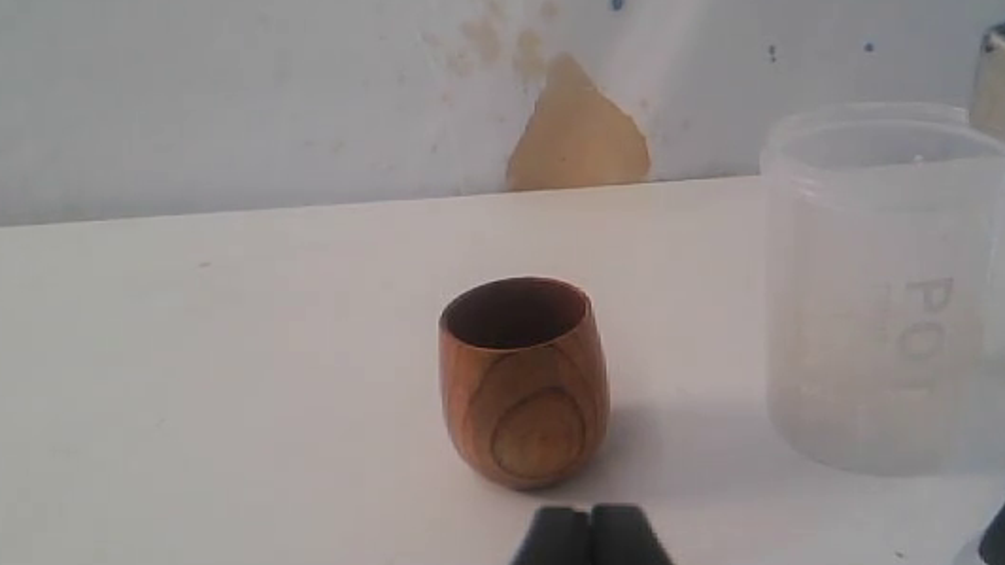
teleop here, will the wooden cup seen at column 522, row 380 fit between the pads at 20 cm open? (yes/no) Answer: yes
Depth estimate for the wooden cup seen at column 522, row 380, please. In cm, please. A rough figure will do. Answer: I'd estimate 37 cm.
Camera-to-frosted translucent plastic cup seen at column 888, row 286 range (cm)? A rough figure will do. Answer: Somewhere near 36 cm.
